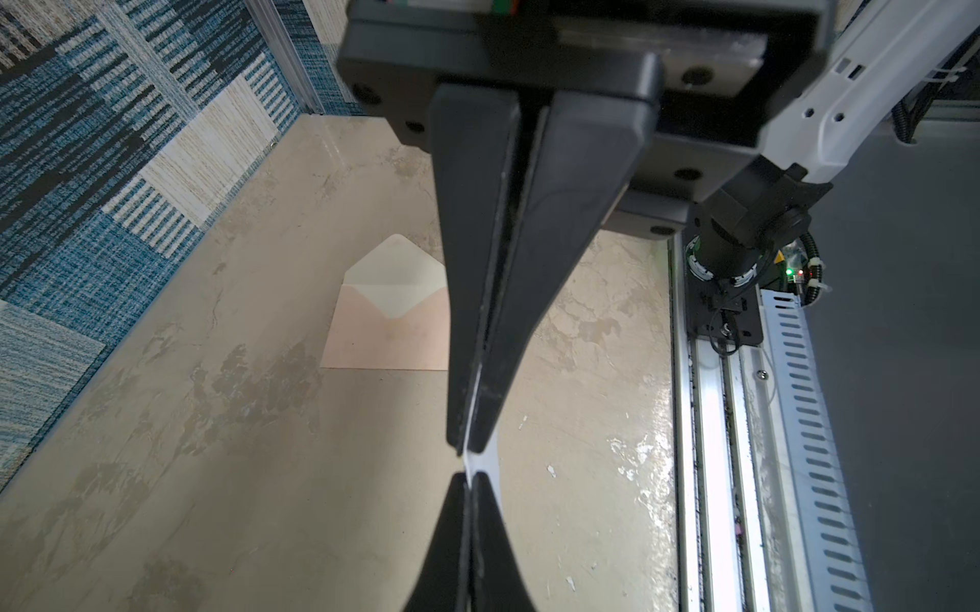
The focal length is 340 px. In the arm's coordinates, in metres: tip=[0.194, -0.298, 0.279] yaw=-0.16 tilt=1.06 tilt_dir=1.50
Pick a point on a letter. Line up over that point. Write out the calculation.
Letter: at (480, 461)
Where the gripper would land: (514, 525)
Offset right in the picture ≈ 0.005 m (as if seen from straight overhead; perspective puts the point's pixel left of the landing spot)
Offset up in the picture ≈ 0.006 m
Picture right, in the arm's axes = (cos(yaw), sin(yaw)) = (cos(-0.16), sin(-0.16)) = (0.987, -0.159)
Picture up, in the arm's axes = (-sin(yaw), cos(yaw)) = (0.159, 0.987)
Move = offset right × picture right + offset up × picture up = 0.005 × (0.987, -0.159) + 0.006 × (0.159, 0.987) = (0.006, 0.005) m
New position = tip + move = (0.194, -0.298) + (0.006, 0.005) = (0.200, -0.293) m
Length of the move = √(0.006² + 0.005²) = 0.008 m
Lined up already (within 0.02 m)? 0.008 < 0.02, so yes
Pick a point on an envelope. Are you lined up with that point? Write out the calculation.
Envelope: at (386, 334)
Where the gripper would land: (514, 525)
Offset right in the picture ≈ -0.145 m
Offset up in the picture ≈ 0.193 m
Picture right, in the arm's axes = (cos(yaw), sin(yaw)) = (cos(-0.16), sin(-0.16)) = (0.987, -0.159)
Picture up, in the arm's axes = (-sin(yaw), cos(yaw)) = (0.159, 0.987)
Move = offset right × picture right + offset up × picture up = -0.145 × (0.987, -0.159) + 0.193 × (0.159, 0.987) = (-0.112, 0.214) m
New position = tip + move = (0.194, -0.298) + (-0.112, 0.214) = (0.082, -0.084) m
Length of the move = √((-0.112)² + 0.214²) = 0.242 m
Lined up (within 0.02 m)? 0.242 ≥ 0.02, so no
